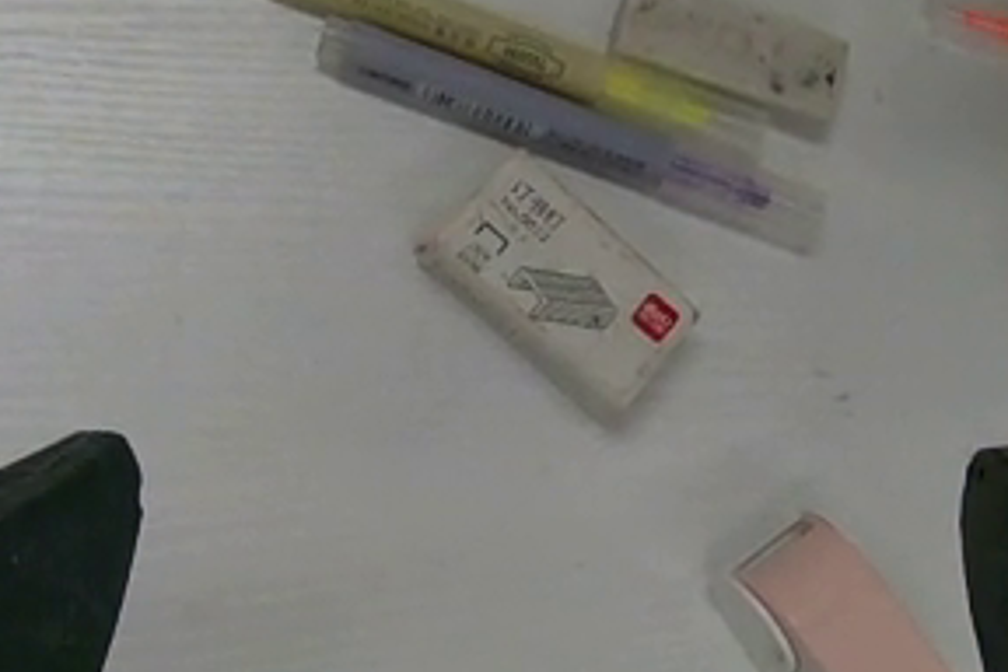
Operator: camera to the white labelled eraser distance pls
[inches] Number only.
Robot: 11.3
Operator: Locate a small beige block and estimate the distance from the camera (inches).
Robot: (729,47), 12.1 in
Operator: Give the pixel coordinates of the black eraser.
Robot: Not in view
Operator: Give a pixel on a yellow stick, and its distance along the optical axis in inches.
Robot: (470,29), 11.6 in
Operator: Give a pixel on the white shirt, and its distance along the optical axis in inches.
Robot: Can't see any white shirt
